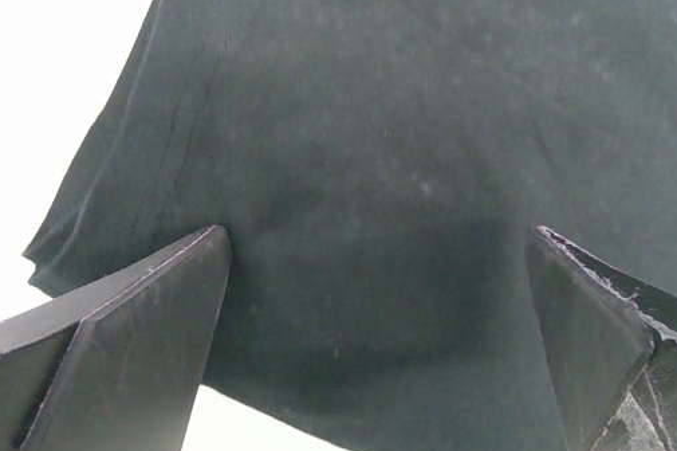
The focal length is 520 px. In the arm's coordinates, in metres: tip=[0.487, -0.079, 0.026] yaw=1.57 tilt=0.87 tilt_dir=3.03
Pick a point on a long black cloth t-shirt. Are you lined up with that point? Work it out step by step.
Long black cloth t-shirt: at (426, 40)
Where the gripper would land if lowered straight down: (371, 233)
Error right in the image ~ 0.017 m
Error up in the image ~ 0.059 m
Image right, in the arm's axes = (cos(yaw), sin(yaw)) = (cos(1.57), sin(1.57)) = (0.001, 1.000)
Image up, in the arm's axes = (-sin(yaw), cos(yaw)) = (-1.000, 0.001)
Move = error right * image right + error up * image up = 0.017 * (0.001, 1.000) + 0.059 * (-1.000, 0.001) = (-0.059, 0.017) m
Target = tip + move = (0.487, -0.079) + (-0.059, 0.017) = (0.428, -0.062) m
Length of the move = sqrt((-0.059)**2 + 0.017**2) = 0.061 m
Lined up (within 0.02 m)? 0.061 >= 0.02, so no
